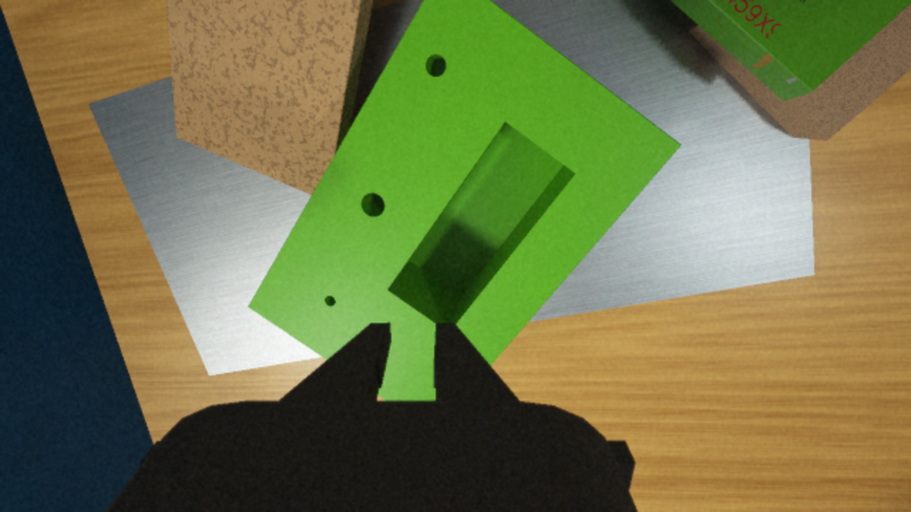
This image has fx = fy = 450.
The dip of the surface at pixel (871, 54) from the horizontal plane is 0°.
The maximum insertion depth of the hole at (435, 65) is 15 mm.
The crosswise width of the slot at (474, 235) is 43 mm.
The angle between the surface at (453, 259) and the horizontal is 0°.
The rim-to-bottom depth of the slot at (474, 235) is 54 mm.
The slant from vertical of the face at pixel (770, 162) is 90°.
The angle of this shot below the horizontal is 71°.
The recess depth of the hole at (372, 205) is 23 mm.
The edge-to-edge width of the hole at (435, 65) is 10 mm.
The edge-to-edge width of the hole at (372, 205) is 13 mm.
